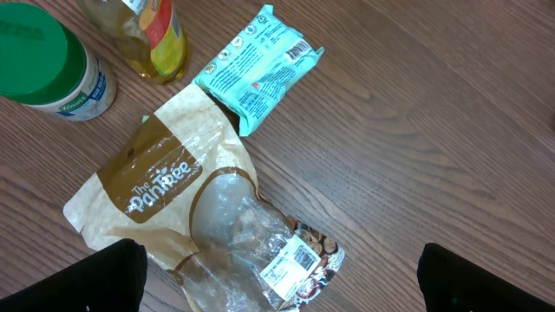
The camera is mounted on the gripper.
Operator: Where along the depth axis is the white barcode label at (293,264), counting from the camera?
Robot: approximately 252 mm
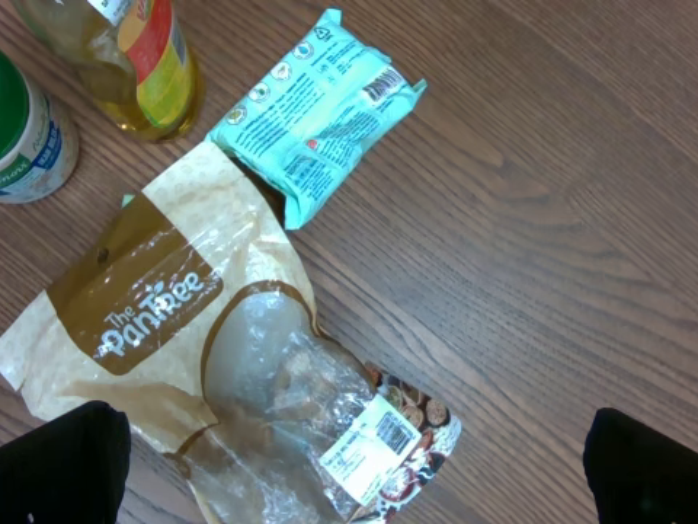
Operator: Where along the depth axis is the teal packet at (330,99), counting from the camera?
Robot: approximately 276 mm
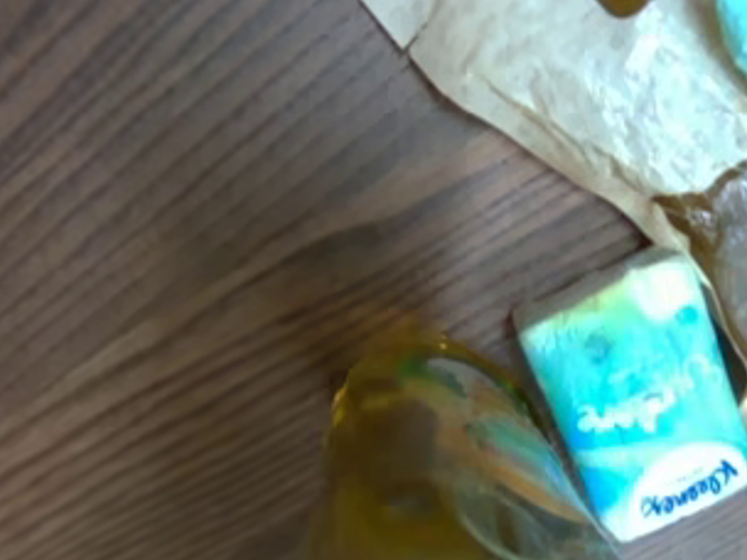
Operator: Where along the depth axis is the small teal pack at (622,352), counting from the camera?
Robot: approximately 216 mm
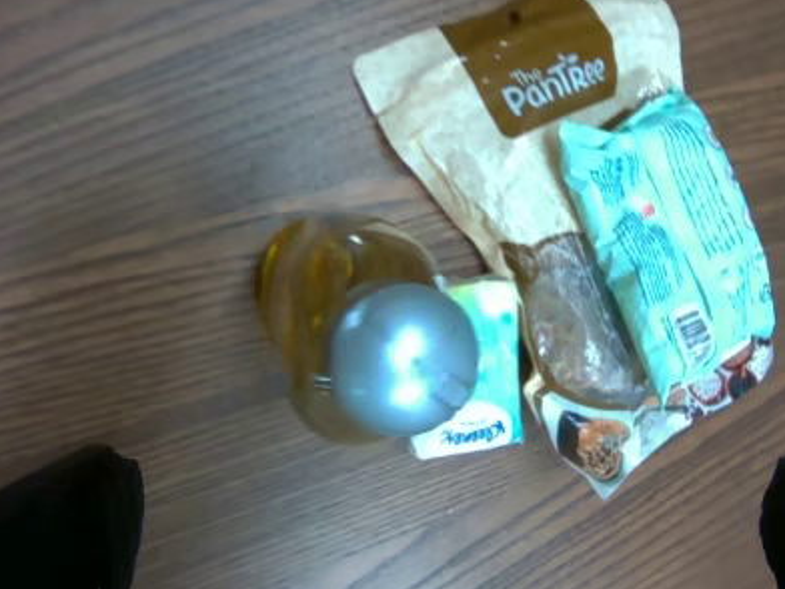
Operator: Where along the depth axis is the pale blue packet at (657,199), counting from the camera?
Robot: approximately 279 mm
